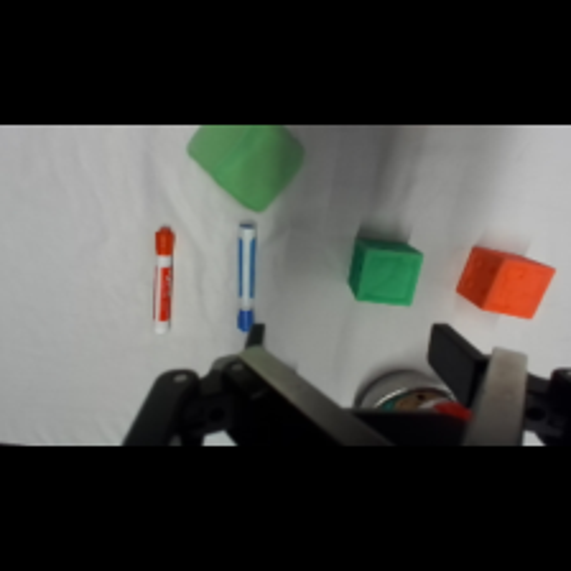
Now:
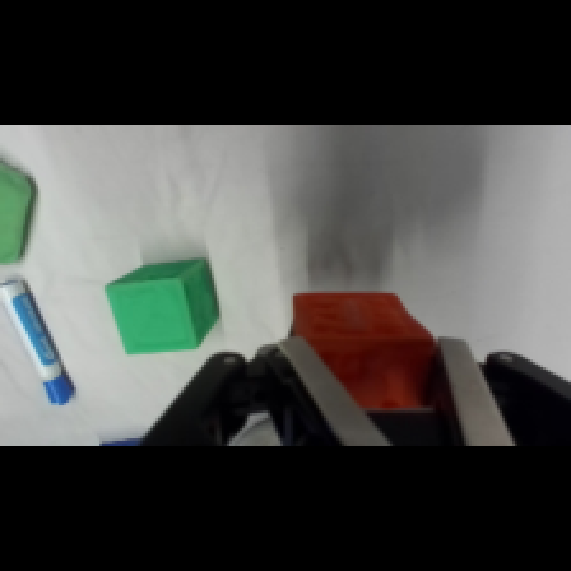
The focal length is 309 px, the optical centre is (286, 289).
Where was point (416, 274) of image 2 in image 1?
hidden
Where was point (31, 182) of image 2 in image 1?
[301, 154]
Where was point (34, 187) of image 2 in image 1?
[301, 158]
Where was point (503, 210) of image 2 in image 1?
out of view
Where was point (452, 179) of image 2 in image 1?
out of view
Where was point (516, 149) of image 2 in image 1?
out of view
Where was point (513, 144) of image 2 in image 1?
out of view
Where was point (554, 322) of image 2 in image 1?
out of view
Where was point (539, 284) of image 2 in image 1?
out of view
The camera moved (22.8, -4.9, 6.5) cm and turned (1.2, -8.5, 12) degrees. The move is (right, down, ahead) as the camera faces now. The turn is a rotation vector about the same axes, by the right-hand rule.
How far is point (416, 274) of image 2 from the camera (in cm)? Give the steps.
Match in image 1: hidden, so can't triangulate
Depth by eye ≈ 23.8 cm
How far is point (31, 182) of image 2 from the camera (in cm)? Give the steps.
Match in image 1: (301, 154)
Lens distortion: small
Without the rotation = (301, 154) rotated by (-1.2, 8.5, -12) degrees = (319, 155)
Parallax in x = 319 - 31 = 288 px
Pixels from centre = 319 - 286 = 33 px
Depth = (focal length * move right - pixels from centre * move ahead) / parallax = (309 * 22.8 - 33 * 6.5) / 288 = (7045.2 - 214.5) / 288 = 6830.7 / 288 = 23.7 cm
